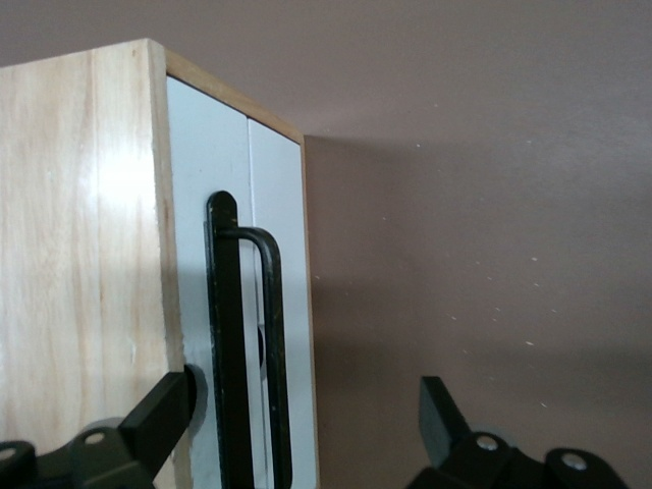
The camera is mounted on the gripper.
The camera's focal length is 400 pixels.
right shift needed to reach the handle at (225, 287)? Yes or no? no
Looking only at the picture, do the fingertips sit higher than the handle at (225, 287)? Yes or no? No.
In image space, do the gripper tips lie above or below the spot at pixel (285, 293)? In the camera image, the gripper tips are below the spot at pixel (285, 293).
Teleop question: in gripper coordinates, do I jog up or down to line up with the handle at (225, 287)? You'd move up.
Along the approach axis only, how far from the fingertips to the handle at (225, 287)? Something like 0.05 meters.
